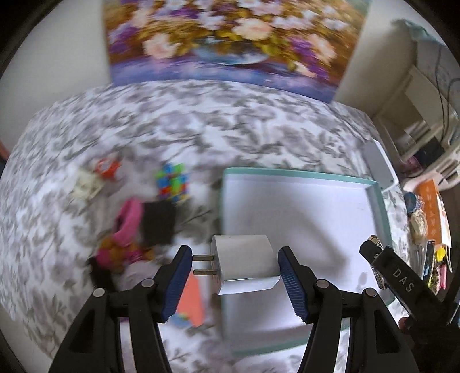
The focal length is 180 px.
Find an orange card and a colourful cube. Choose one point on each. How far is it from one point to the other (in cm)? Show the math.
Orange card: at (193, 298), depth ≈ 16.8 cm
Colourful cube: at (172, 184), depth ≈ 19.4 cm
Difference across the image ≈ 12.9 cm
Depth difference = 19.4 − 16.8 = 2.6 cm
Distance = √(difference across the image² + depth difference²) = √(12.9² + 2.6²) = 13.2 cm
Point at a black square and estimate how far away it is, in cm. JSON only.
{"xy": [158, 224], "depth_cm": 18.7}
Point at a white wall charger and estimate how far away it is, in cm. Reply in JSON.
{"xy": [244, 264], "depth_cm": 10.5}
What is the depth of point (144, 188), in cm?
22.8
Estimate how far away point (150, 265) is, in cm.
16.5
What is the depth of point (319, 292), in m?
0.065
